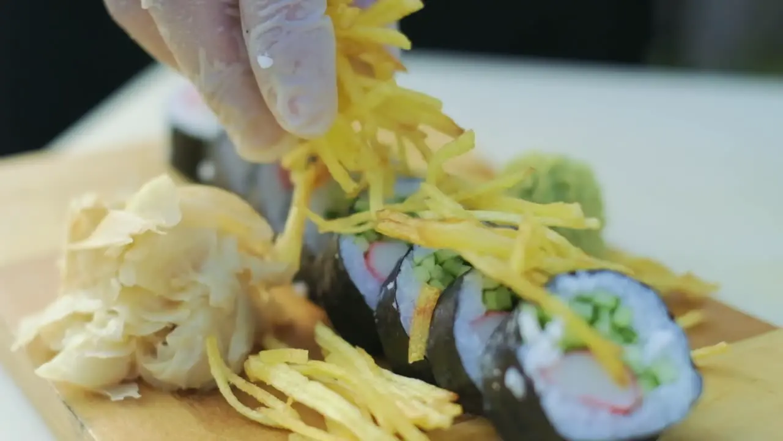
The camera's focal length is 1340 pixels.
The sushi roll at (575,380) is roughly 41 mm across.
